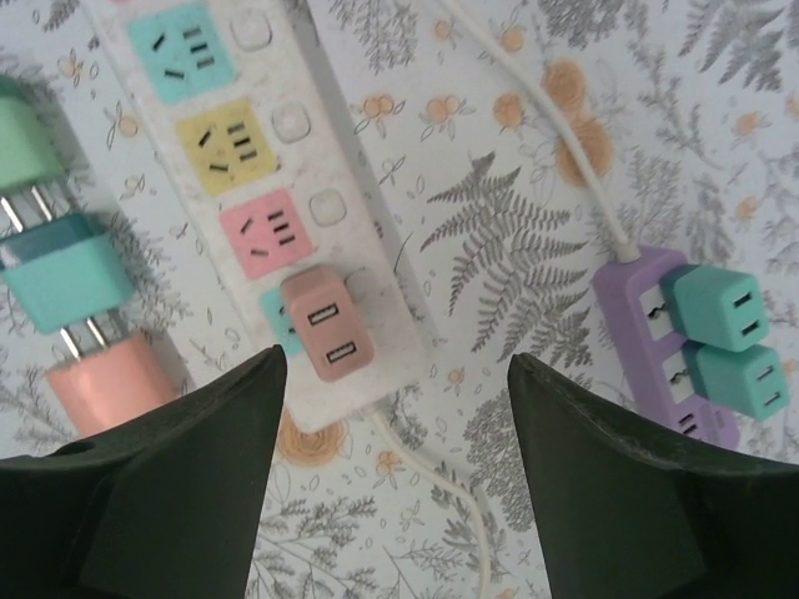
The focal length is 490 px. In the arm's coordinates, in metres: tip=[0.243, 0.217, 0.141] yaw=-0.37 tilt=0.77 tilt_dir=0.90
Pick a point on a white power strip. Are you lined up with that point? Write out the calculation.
White power strip: at (310, 162)
Going straight down, the gripper lands at: (361, 325)
Error right in the picture: about -0.015 m
Error up in the picture: about 0.069 m
Picture right, in the arm's axes = (cos(yaw), sin(yaw)) = (cos(-0.37), sin(-0.37)) = (0.932, -0.362)
Picture up, in the arm's axes = (-sin(yaw), cos(yaw)) = (0.362, 0.932)
Move = error right * picture right + error up * picture up = -0.015 * (0.932, -0.362) + 0.069 * (0.362, 0.932) = (0.011, 0.070) m
Goal = tip + move = (0.243, 0.217) + (0.011, 0.070) = (0.254, 0.287) m
Distance to move = sqrt(0.011^2 + 0.070^2) = 0.071 m
Lined up (within 0.02 m)? 0.071 >= 0.02, so no
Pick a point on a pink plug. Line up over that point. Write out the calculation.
Pink plug: at (327, 337)
Going straight down, the gripper lands at: (361, 325)
Error right in the picture: about -0.013 m
Error up in the picture: about -0.004 m
Picture right, in the arm's axes = (cos(yaw), sin(yaw)) = (cos(-0.37), sin(-0.37)) = (0.932, -0.362)
Picture up, in the arm's axes = (-sin(yaw), cos(yaw)) = (0.362, 0.932)
Move = error right * picture right + error up * picture up = -0.013 * (0.932, -0.362) + (-0.004) * (0.362, 0.932) = (-0.014, 0.001) m
Goal = tip + move = (0.243, 0.217) + (-0.014, 0.001) = (0.229, 0.218) m
Distance to move = sqrt((-0.014)^2 + 0.001^2) = 0.014 m
Already lined up (within 0.02 m)? 0.014 < 0.02, so yes
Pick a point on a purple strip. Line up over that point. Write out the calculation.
Purple strip: at (621, 290)
Going straight down, the gripper lands at: (361, 325)
Error right in the picture: about 0.172 m
Error up in the picture: about 0.002 m
Picture right, in the arm's axes = (cos(yaw), sin(yaw)) = (cos(-0.37), sin(-0.37)) = (0.932, -0.362)
Picture up, in the arm's axes = (-sin(yaw), cos(yaw)) = (0.362, 0.932)
Move = error right * picture right + error up * picture up = 0.172 * (0.932, -0.362) + 0.002 * (0.362, 0.932) = (0.161, -0.060) m
Goal = tip + move = (0.243, 0.217) + (0.161, -0.060) = (0.404, 0.157) m
Distance to move = sqrt(0.161^2 + (-0.060)^2) = 0.172 m
Already lined up (within 0.02 m)? 0.172 >= 0.02, so no
